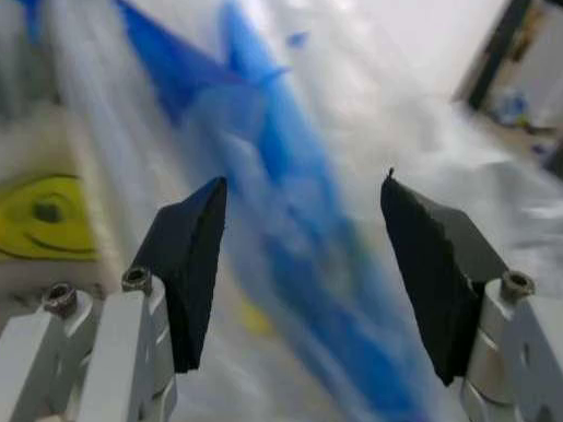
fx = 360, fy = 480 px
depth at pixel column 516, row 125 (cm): 235.6
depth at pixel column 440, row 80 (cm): 47.4
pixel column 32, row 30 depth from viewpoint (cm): 17.9
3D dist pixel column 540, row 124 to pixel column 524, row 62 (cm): 34.3
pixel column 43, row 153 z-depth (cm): 21.5
